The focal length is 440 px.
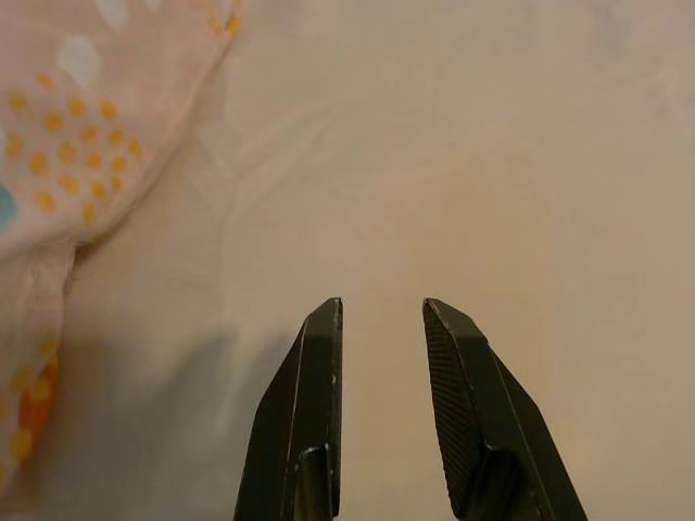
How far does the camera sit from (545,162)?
23.8 cm

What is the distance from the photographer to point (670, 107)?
0.901 ft

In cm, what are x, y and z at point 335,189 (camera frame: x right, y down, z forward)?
(-0.5, -3.4, 22.1)

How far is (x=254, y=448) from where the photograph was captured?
67 millimetres

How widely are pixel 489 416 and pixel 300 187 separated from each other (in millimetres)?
168

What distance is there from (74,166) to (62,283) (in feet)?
0.149

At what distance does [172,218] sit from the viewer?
0.674 feet

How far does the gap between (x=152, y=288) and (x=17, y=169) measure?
67 millimetres

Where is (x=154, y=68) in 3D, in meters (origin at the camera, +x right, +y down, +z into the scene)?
(-0.092, -0.092, 0.214)

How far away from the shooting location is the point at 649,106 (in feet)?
0.898

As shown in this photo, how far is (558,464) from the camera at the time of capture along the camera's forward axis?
65mm

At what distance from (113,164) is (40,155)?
1.32 inches

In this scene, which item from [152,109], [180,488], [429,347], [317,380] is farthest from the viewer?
[152,109]

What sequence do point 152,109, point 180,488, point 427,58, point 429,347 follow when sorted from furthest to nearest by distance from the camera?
point 427,58
point 152,109
point 180,488
point 429,347

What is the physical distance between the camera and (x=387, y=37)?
27.7cm

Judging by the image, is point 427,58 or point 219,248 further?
point 427,58

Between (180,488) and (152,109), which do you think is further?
(152,109)

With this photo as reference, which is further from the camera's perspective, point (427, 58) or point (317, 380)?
point (427, 58)

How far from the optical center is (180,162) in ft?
0.727

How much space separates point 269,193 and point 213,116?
56 mm

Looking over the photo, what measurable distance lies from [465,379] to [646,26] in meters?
0.360

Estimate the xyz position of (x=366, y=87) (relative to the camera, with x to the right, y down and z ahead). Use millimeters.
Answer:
(12, -99, 255)

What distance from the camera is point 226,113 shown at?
23.5 cm
